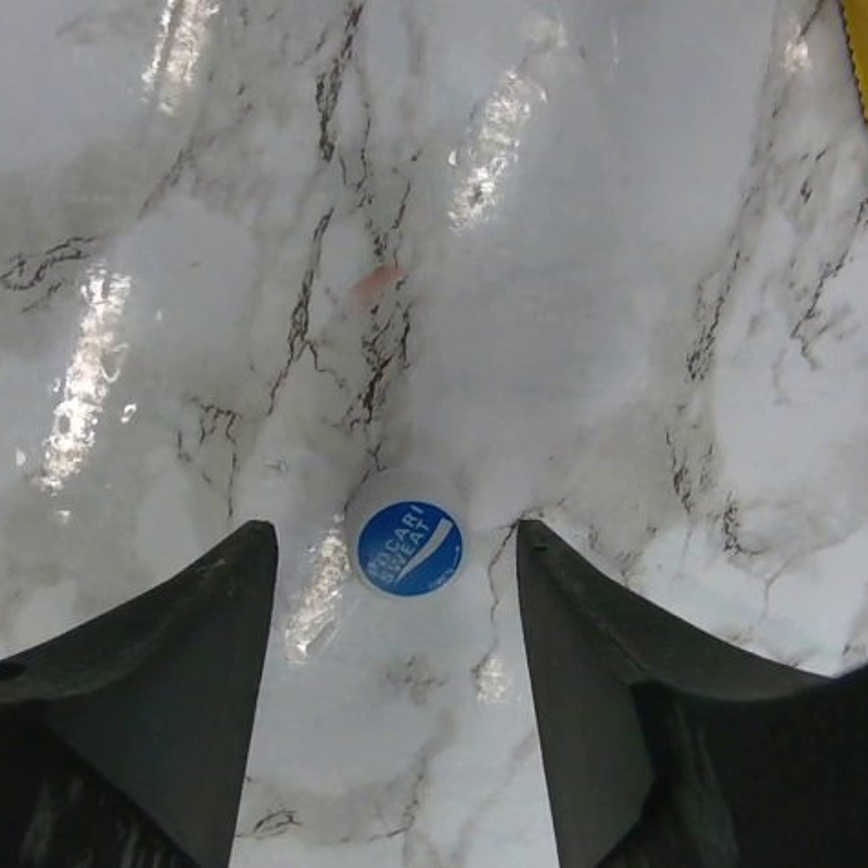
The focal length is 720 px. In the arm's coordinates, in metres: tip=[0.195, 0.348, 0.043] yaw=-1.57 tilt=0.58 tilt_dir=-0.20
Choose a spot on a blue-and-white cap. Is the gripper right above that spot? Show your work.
Blue-and-white cap: pixel (409, 546)
Going straight down, the gripper lands at: (387, 510)
Gap right in the picture ≈ 0.005 m
Gap up in the picture ≈ -0.009 m
Picture right, in the arm's axes = (cos(yaw), sin(yaw)) = (cos(-1.57), sin(-1.57)) = (0.001, -1.000)
Picture up, in the arm's axes = (-sin(yaw), cos(yaw)) = (1.000, 0.001)
Move = gap right * picture right + gap up * picture up = 0.005 * (0.001, -1.000) + (-0.009) * (1.000, 0.001) = (-0.009, -0.005) m
Goal = tip + move = (0.195, 0.348) + (-0.009, -0.005) = (0.186, 0.343) m
Distance to move = sqrt((-0.009)^2 + (-0.005)^2) = 0.010 m
Lined up (within 0.02 m)? 0.010 < 0.02, so yes
